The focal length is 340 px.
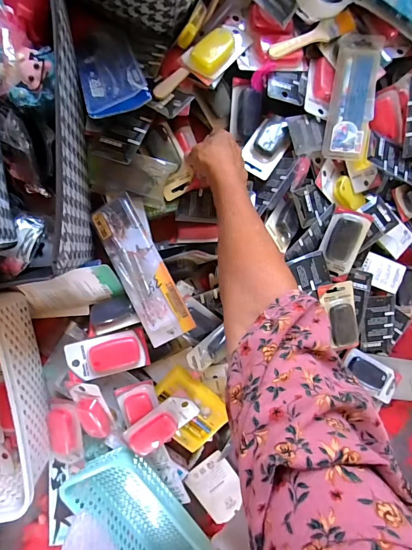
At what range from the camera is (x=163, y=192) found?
48.9cm

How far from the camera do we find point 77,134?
1.365 feet

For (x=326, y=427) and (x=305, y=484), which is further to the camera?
(x=326, y=427)

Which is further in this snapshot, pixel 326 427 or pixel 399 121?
pixel 399 121

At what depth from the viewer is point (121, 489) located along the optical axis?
22.13 inches

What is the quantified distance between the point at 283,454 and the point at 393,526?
0.185 ft

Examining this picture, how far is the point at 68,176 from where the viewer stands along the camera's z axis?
0.37 m

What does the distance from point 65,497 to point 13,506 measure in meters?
0.08

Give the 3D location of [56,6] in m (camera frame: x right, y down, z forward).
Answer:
(-0.153, -0.275, 0.344)

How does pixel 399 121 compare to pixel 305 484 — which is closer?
pixel 305 484

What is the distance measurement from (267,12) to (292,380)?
0.49 metres

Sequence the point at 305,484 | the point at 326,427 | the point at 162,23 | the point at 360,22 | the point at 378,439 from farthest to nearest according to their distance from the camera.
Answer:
the point at 360,22
the point at 162,23
the point at 378,439
the point at 326,427
the point at 305,484

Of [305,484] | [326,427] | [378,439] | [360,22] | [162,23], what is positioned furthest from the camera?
[360,22]

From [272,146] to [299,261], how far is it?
178mm

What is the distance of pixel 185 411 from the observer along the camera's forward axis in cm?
49.6

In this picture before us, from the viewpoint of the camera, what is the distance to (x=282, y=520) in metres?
0.18

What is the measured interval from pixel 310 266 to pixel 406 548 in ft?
1.31

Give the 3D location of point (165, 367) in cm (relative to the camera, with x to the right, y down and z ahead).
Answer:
(-6.2, 14.5, 52.4)

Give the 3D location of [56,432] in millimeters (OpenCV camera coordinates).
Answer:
(-218, 229, 488)

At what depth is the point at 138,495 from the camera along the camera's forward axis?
57.4 centimetres

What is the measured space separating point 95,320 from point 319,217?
1.211ft

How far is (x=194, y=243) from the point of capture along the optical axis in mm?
501

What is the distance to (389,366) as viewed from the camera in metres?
0.58
